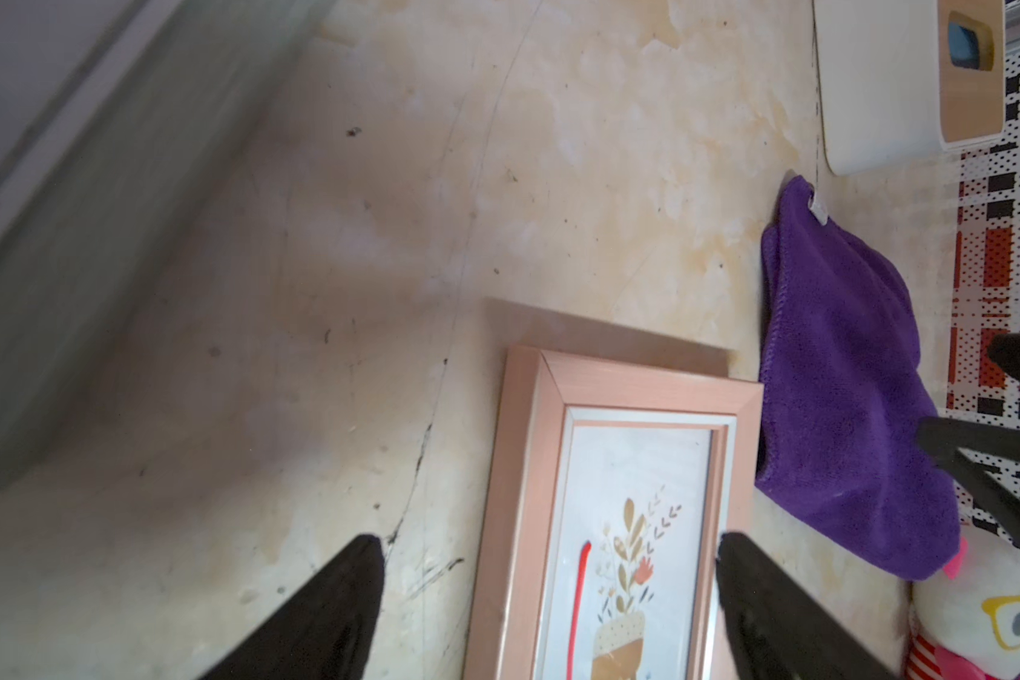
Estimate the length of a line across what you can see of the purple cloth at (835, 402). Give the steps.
Real size ≈ 23.5 cm
Endpoints: (786, 187), (872, 564)
Size in pixels = √((872 − 786)² + (564 − 187)²) = 387 px
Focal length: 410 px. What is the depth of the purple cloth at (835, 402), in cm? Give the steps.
Distance = focal length × real size ÷ size in pixels = 410 × 23.5 ÷ 387 = 24.9 cm
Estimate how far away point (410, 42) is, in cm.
12.7
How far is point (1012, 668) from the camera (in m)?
0.360
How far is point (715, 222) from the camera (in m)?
0.217
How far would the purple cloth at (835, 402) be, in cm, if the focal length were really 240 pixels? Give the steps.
Distance = focal length × real size ÷ size in pixels = 240 × 23.5 ÷ 387 = 14.6 cm
